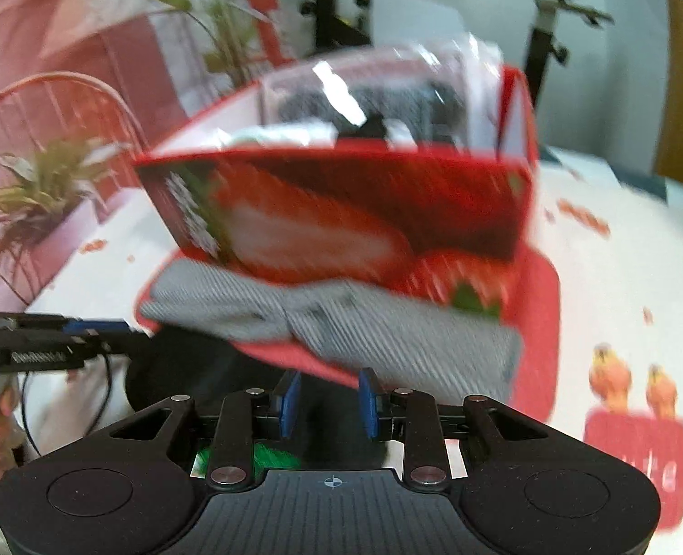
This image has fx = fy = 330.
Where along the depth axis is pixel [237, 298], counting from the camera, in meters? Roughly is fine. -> About 0.24m.
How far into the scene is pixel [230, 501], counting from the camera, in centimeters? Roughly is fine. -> It's roughly 5cm from the lens.
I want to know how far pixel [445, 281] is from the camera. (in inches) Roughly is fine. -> The camera is 8in from pixel [445, 281].
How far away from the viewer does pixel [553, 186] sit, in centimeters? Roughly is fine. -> The camera is 32cm from pixel [553, 186].
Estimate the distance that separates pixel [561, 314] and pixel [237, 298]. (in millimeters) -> My estimate is 244mm.
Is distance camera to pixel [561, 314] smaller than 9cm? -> No.
